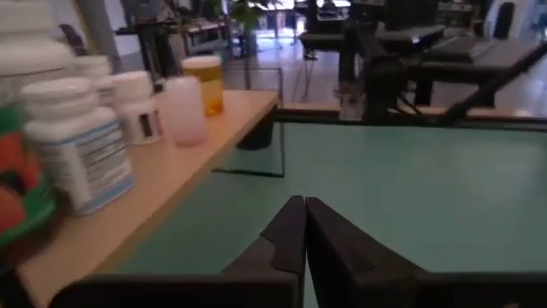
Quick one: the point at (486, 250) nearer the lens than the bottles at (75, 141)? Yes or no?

No.

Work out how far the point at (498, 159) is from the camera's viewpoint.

52.5 cm.

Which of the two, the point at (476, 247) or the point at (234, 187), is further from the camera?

The point at (234, 187).

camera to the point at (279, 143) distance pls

64.8 cm.

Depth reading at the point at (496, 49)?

108.3 cm.

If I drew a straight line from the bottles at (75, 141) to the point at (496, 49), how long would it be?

132.9 cm.

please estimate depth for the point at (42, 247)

17.9 cm.

